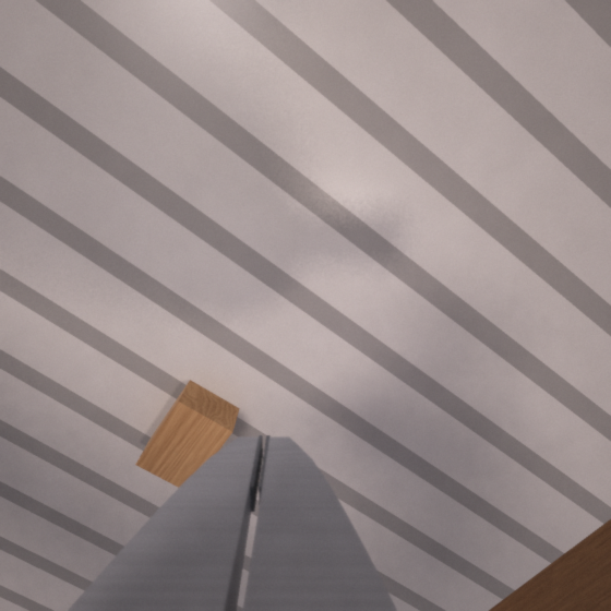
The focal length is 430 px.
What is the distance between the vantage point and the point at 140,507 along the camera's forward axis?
0.300 metres

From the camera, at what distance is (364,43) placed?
0.656 ft

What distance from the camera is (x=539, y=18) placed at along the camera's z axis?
195 mm

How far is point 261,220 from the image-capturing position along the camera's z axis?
0.230 m

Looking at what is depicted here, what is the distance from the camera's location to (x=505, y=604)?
1.264 meters

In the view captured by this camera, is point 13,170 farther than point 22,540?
No

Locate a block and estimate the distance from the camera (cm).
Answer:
(189,434), 24.9 cm

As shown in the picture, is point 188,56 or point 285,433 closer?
point 188,56

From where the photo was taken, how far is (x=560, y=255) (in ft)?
0.764

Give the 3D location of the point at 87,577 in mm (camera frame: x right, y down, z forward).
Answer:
(-165, 206, 325)

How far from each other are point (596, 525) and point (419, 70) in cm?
31.7

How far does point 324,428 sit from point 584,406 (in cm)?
16.1

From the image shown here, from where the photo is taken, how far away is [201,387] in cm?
26.4

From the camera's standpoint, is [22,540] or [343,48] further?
[22,540]

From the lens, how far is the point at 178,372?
0.263 meters

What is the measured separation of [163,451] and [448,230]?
20.6 centimetres

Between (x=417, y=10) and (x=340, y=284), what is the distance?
0.440 feet

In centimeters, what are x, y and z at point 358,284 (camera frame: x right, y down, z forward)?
(3.0, -1.2, 24.1)
